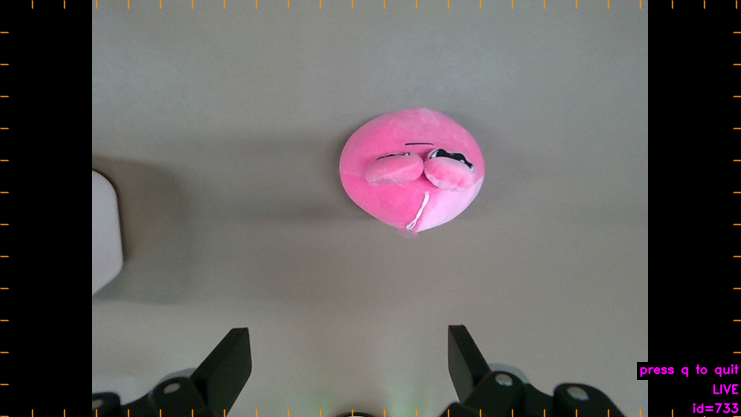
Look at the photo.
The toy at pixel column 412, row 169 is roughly 16cm across.
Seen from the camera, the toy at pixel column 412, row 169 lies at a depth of 33cm.
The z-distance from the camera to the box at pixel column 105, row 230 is 50cm.
